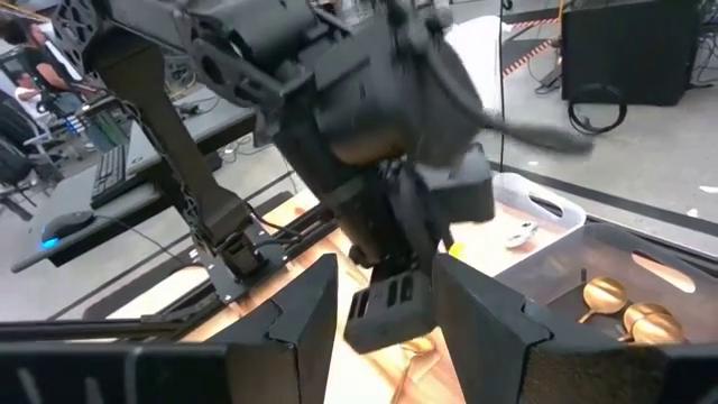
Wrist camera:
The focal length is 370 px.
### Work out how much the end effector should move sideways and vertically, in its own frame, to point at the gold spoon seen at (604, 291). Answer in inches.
Move the gripper 10 in right and 7 in down.

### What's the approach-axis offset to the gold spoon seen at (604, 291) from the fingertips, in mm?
About 231 mm.

